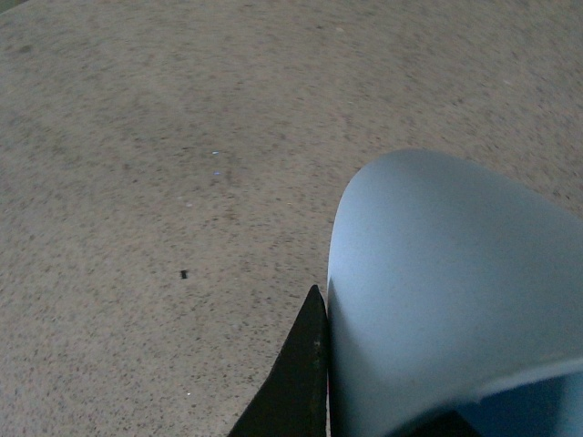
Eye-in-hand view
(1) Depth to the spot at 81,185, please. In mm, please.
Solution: 310 mm
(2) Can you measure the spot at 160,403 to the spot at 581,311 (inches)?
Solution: 12.4 in
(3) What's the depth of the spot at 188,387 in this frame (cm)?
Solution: 29.5 cm
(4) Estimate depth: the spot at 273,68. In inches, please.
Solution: 12.1 in
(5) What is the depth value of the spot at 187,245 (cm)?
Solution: 30.2 cm
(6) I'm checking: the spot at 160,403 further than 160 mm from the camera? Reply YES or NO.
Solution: YES
